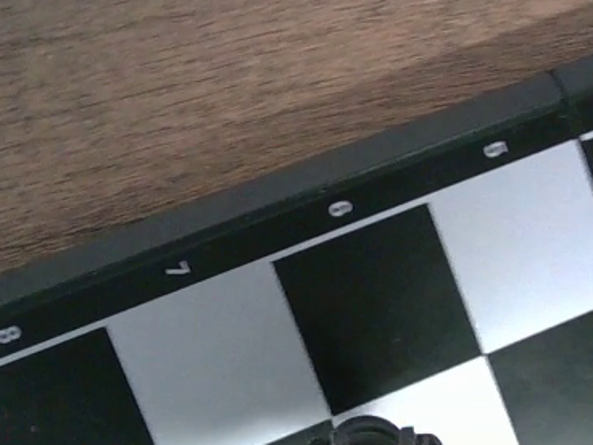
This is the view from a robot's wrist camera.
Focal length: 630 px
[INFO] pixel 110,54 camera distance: 0.133 m
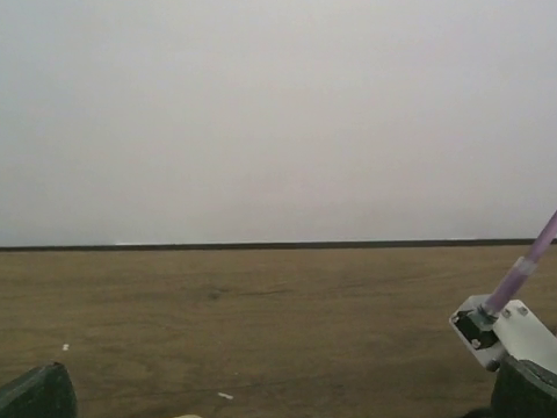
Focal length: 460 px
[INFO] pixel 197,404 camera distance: 0.448 m
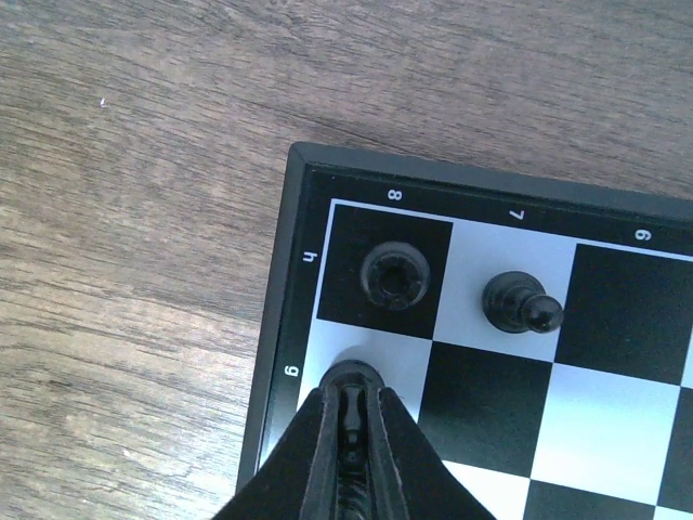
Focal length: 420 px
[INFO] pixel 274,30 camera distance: 0.130 m
